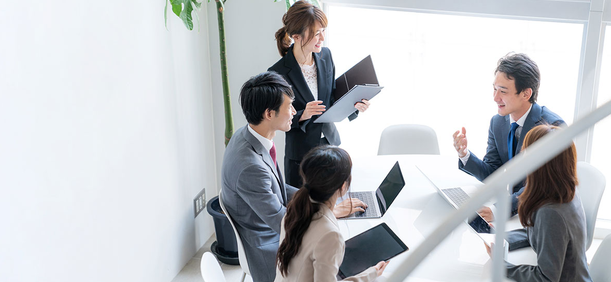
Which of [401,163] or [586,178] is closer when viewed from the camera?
[586,178]

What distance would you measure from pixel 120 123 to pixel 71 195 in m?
0.45

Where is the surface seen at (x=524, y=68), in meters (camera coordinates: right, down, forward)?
(1.02, -0.34, 2.52)

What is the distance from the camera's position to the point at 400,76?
3.71m

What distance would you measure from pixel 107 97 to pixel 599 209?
335 centimetres

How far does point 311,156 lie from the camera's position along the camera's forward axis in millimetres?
1762

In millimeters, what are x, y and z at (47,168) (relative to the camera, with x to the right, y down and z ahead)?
(-1013, 107, 2081)

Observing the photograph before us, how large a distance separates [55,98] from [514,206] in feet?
6.38

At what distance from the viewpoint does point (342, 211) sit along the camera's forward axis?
89.9 inches

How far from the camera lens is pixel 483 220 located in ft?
6.92

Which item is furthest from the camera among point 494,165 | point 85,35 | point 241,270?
point 241,270

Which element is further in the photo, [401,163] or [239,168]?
[401,163]

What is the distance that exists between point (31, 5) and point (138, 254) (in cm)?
137

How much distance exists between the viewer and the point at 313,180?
174 centimetres

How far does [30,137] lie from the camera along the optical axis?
6.52 feet

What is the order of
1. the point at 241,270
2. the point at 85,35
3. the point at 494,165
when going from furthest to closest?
the point at 241,270, the point at 494,165, the point at 85,35

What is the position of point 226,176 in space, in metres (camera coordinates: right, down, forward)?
(-0.35, 0.16, 2.33)

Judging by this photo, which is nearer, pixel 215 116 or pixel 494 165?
pixel 494 165

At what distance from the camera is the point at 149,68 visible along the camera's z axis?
2.78 metres

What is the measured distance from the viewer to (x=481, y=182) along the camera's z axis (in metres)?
2.68

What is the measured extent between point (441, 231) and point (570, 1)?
9.82ft

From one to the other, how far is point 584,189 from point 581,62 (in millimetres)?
1226

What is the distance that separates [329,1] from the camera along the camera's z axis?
3.59 meters
